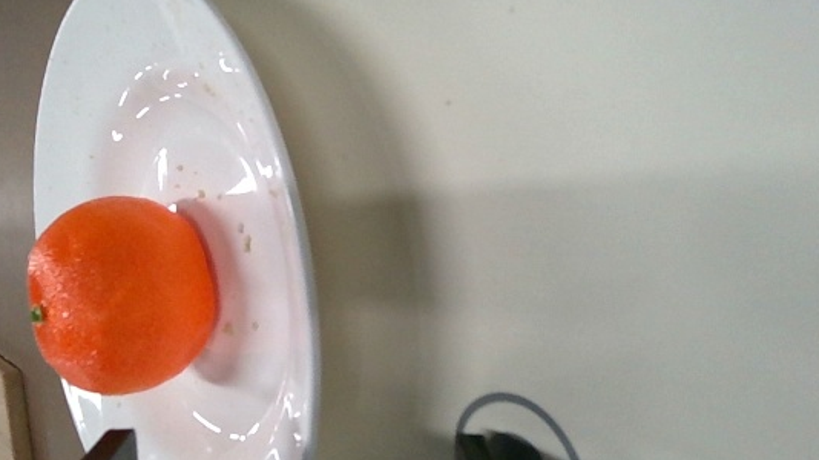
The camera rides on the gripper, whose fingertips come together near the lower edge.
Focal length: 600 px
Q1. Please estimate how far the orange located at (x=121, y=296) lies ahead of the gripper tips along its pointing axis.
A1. Estimated 34 millimetres.

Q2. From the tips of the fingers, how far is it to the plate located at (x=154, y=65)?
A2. It measures 147 millimetres.

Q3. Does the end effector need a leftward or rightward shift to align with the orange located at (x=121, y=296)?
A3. The orange located at (x=121, y=296)? left.

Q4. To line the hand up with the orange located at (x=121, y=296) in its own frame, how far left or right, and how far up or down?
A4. It's 60 millimetres to the left and 36 millimetres up.

